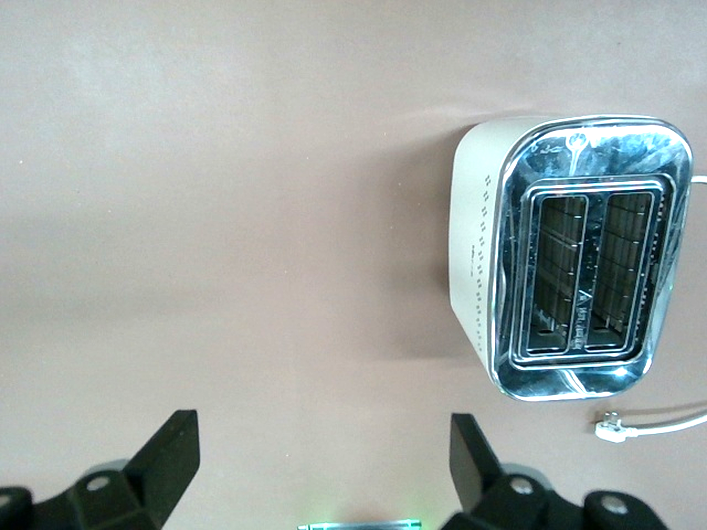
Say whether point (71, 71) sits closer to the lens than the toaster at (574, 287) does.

no

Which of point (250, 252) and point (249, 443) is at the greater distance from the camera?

point (249, 443)

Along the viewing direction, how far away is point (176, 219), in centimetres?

50.4

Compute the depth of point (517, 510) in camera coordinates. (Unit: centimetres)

9.5

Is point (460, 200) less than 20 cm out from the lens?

no

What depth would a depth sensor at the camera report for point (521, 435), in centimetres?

62.5

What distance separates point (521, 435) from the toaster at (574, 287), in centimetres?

35.9

